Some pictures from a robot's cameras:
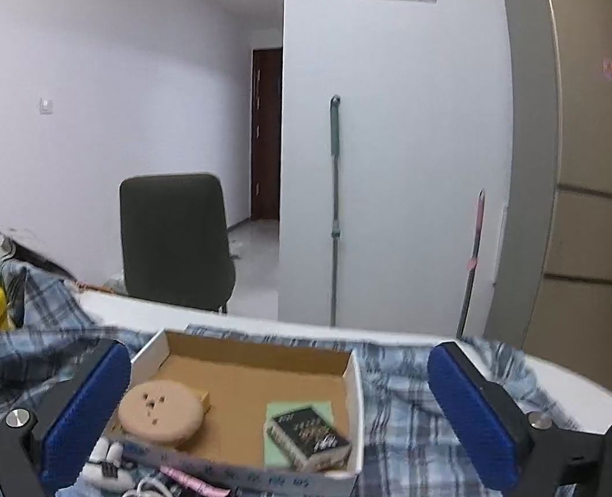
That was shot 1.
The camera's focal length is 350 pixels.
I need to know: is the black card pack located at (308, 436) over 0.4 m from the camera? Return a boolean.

false

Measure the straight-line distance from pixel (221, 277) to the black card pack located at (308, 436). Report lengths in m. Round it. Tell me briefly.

Estimated: 1.1 m.

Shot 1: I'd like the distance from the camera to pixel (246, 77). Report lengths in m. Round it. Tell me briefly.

Approximately 3.8 m.

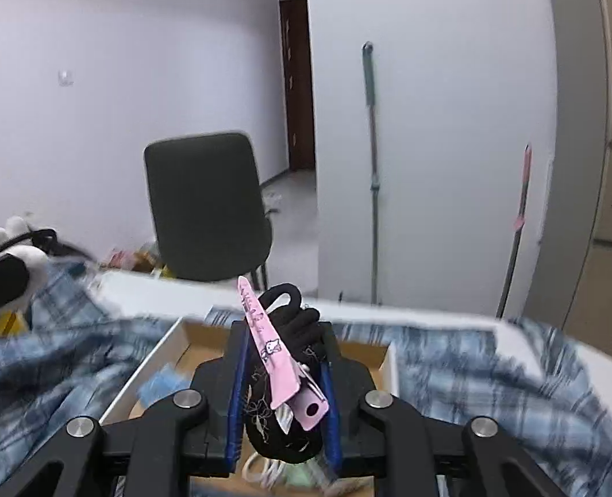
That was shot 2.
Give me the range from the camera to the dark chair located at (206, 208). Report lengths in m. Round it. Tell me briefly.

Depth: 1.1 m.

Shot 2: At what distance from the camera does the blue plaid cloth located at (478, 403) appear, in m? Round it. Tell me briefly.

Around 0.3 m.

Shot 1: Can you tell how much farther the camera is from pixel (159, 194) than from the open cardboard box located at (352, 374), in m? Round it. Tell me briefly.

Looks like 0.7 m.

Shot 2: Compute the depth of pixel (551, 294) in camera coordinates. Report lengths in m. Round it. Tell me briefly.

About 1.0 m from the camera.

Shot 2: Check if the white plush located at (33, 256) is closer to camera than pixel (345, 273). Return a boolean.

true

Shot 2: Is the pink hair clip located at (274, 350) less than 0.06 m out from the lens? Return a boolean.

false

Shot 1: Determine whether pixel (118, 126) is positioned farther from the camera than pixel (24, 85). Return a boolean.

true

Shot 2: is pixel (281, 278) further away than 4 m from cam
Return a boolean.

false

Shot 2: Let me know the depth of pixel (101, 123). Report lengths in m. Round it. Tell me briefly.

Roughly 1.7 m from the viewpoint.

